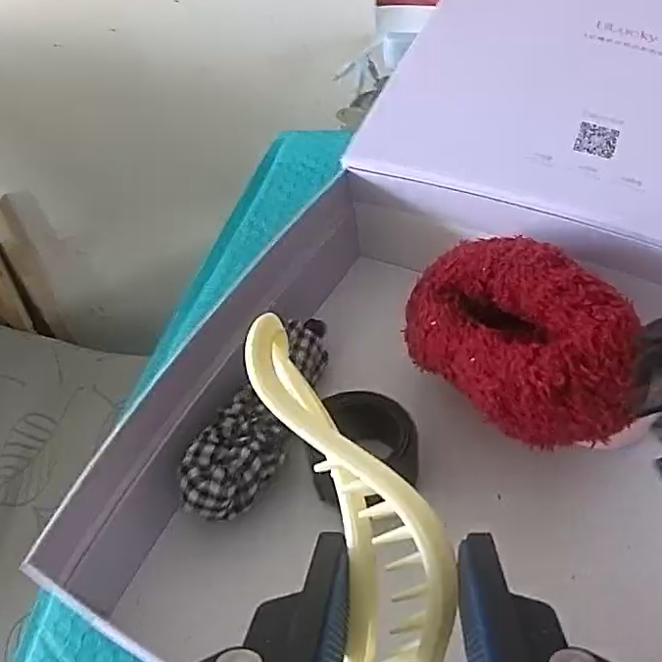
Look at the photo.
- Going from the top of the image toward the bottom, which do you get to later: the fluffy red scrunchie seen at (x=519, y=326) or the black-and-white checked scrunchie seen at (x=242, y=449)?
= the black-and-white checked scrunchie
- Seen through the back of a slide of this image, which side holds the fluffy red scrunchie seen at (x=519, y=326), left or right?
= left
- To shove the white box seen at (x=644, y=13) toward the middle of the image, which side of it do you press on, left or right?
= right
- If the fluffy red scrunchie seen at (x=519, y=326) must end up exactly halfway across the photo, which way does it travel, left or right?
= left
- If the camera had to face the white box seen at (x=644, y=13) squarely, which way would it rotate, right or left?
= right
